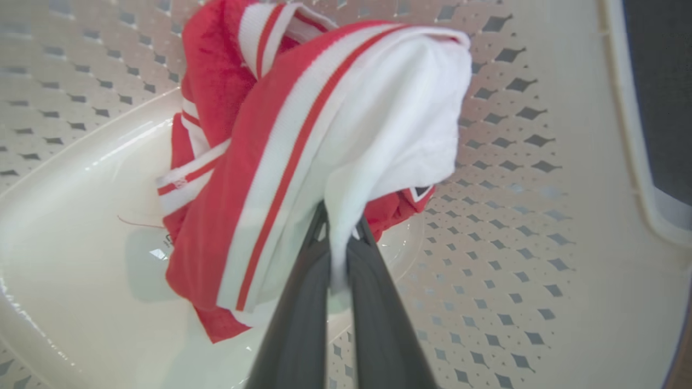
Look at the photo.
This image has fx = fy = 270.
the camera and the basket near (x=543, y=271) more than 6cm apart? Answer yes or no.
yes
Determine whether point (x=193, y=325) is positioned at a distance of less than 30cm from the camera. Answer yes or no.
yes
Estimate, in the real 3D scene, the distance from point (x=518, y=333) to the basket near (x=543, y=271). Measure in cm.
Best guess: 3.4cm.
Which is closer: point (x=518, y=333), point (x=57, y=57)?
That's point (x=57, y=57).
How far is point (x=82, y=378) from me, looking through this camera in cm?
Maybe 15.1cm.
